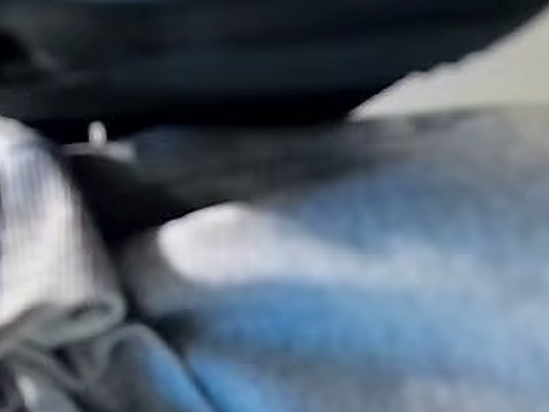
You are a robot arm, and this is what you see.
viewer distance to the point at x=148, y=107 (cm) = 9
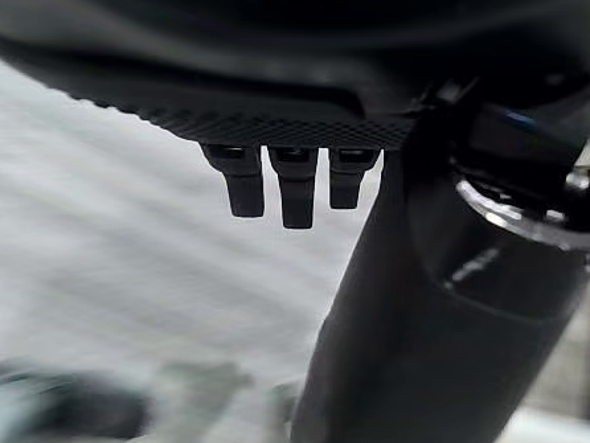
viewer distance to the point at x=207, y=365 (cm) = 57
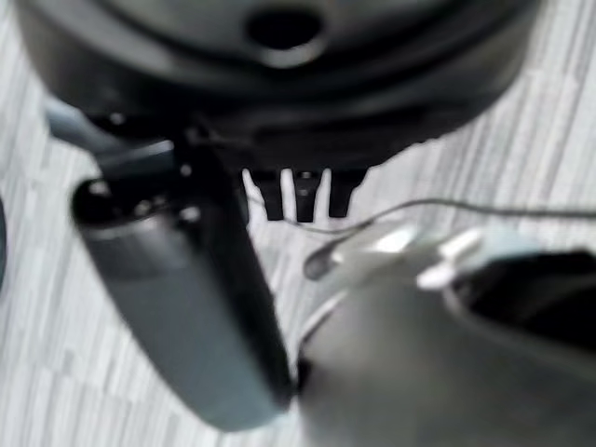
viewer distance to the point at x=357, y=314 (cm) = 11
